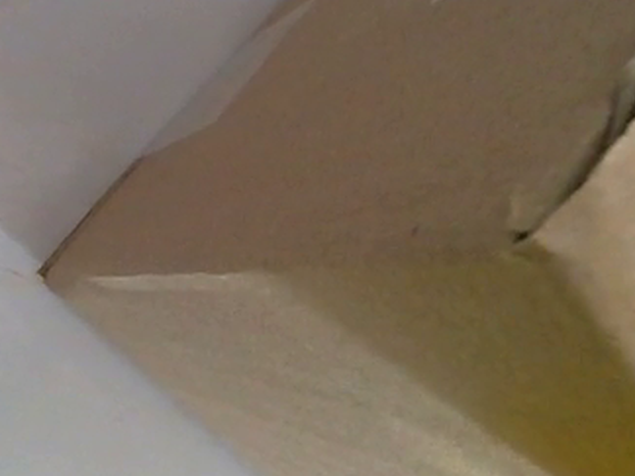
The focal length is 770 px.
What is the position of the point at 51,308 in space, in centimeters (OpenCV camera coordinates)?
(-6.8, 1.8, 19.0)

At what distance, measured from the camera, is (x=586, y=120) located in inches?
2.34

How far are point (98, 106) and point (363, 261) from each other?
14.7cm

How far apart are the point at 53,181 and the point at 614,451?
15.8 centimetres

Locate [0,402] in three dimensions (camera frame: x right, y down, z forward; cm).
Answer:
(-7.9, 4.1, 18.2)

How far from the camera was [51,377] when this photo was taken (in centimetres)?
18.9

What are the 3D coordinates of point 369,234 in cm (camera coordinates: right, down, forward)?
(0.5, 0.0, 7.4)

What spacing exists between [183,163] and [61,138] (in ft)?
0.175

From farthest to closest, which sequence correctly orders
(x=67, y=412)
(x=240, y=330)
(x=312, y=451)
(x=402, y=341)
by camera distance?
(x=67, y=412) > (x=312, y=451) > (x=240, y=330) > (x=402, y=341)

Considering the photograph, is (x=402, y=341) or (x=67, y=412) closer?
(x=402, y=341)

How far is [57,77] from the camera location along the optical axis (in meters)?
0.194

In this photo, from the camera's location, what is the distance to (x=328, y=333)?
3.62 inches

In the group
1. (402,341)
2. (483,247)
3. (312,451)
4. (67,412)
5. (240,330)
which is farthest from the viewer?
(67,412)

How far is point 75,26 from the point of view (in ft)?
0.647

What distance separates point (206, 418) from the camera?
0.198 metres

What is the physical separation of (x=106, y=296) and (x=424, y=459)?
77 millimetres

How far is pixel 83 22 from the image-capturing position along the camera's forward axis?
0.651 ft

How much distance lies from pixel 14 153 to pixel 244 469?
10.6 cm

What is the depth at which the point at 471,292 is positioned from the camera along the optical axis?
2.52 inches

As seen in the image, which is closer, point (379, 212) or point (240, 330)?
point (379, 212)

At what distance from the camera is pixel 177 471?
0.205 m

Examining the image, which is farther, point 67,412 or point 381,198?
point 67,412
